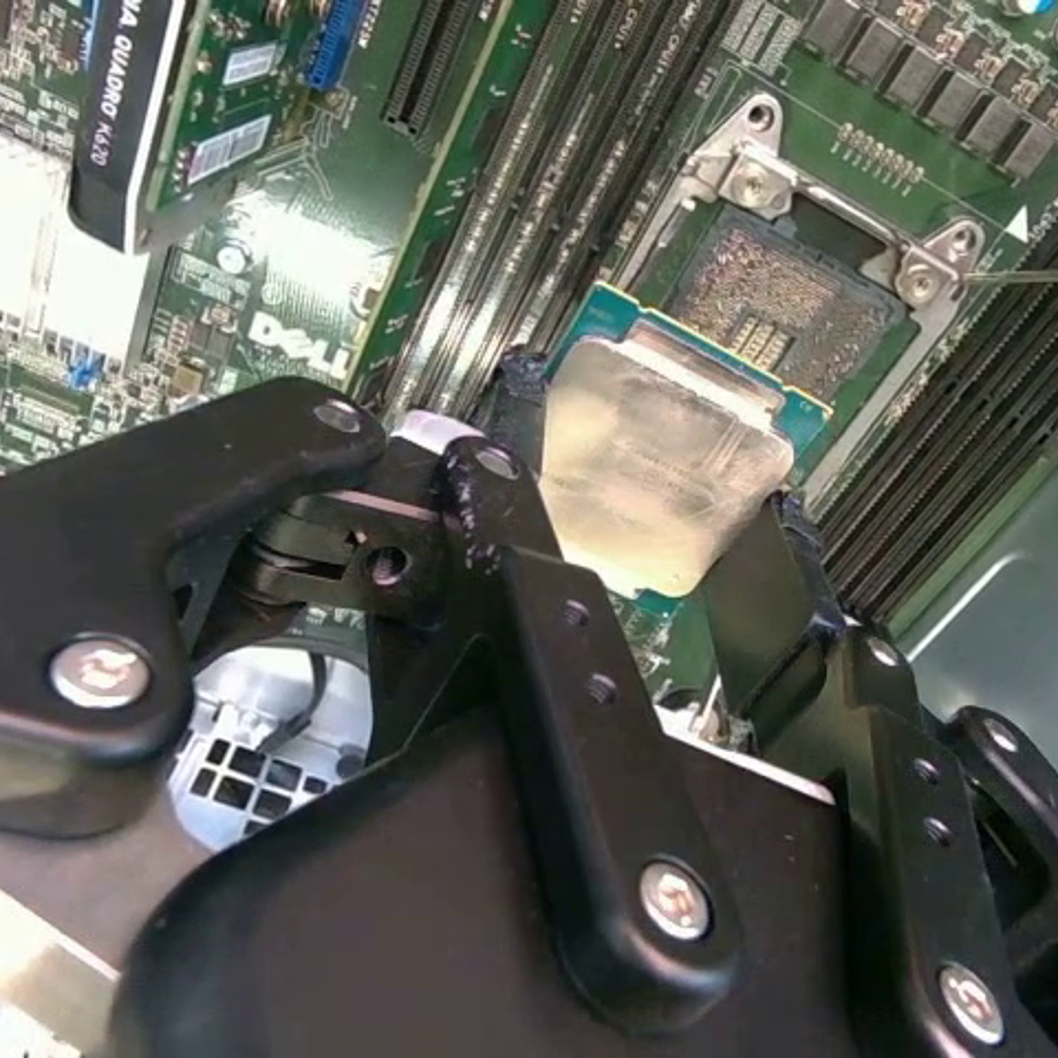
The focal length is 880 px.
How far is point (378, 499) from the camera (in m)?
0.104
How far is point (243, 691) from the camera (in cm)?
30.1
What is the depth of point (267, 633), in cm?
9.8
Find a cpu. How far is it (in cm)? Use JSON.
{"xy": [660, 461], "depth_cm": 14.6}
